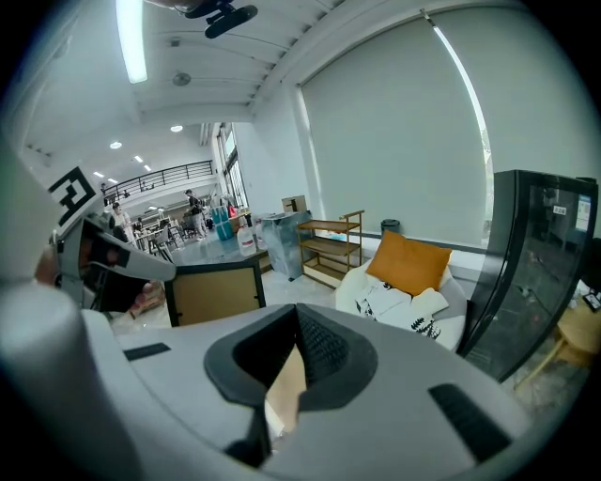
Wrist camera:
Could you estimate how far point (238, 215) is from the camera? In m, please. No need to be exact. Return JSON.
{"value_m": 3.7}
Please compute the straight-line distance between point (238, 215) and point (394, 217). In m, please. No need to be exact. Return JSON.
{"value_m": 3.6}
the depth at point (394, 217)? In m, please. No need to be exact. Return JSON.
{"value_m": 1.2}
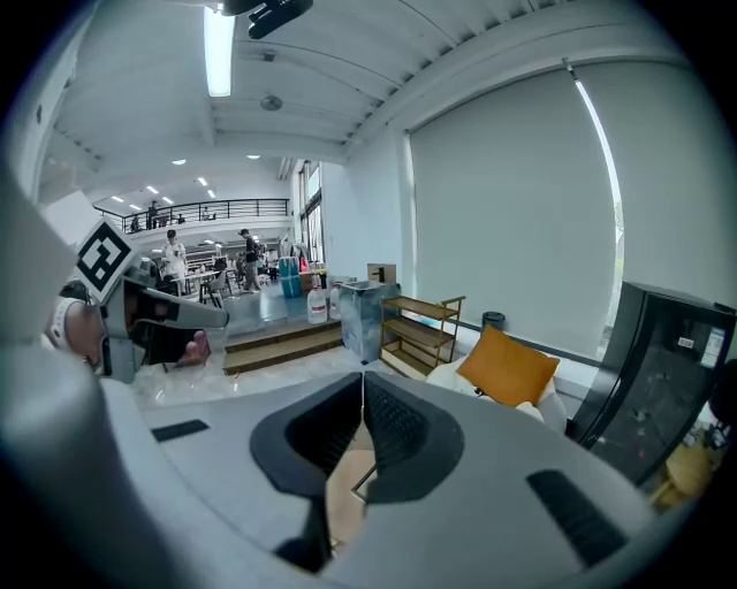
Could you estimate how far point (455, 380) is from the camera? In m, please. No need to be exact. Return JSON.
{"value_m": 1.0}
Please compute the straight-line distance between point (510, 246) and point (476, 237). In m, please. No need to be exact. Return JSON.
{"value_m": 0.3}
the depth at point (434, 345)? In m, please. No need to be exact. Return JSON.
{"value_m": 1.2}
